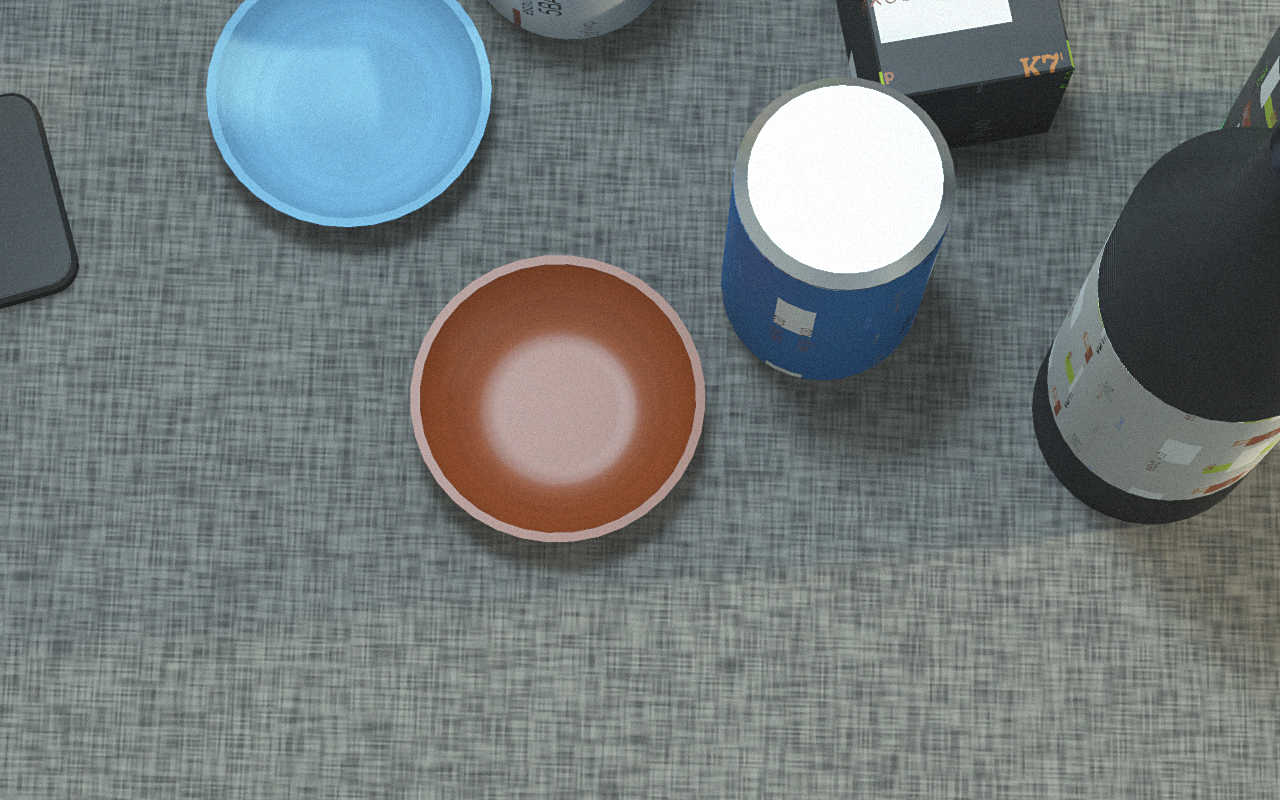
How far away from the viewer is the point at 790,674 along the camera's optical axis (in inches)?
41.85

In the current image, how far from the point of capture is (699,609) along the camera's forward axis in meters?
1.07

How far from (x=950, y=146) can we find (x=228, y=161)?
240mm

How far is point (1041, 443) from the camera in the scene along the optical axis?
107.5 centimetres

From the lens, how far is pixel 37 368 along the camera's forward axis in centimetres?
108.4

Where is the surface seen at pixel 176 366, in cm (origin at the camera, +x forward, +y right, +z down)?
(108.5, -15.3, -1.1)

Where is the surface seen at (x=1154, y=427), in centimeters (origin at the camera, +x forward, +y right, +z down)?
(95.7, 15.0, 0.8)

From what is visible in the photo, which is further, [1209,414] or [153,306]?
[153,306]

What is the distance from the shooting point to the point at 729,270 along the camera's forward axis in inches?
41.00

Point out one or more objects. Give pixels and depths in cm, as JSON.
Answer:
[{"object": "can", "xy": [834, 226], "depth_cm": 97.1}]

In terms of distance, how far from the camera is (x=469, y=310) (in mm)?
1073

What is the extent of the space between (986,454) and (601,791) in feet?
0.55

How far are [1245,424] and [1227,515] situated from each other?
5.85 inches

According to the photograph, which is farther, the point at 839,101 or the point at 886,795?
the point at 886,795

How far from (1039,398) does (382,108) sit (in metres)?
0.24

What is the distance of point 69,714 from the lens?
41.66 inches

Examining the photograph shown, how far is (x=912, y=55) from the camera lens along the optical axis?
1.04 metres

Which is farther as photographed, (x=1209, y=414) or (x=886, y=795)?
(x=886, y=795)
